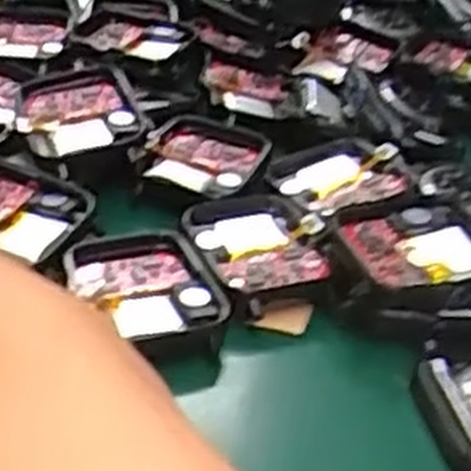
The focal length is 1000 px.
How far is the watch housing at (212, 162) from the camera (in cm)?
32.1
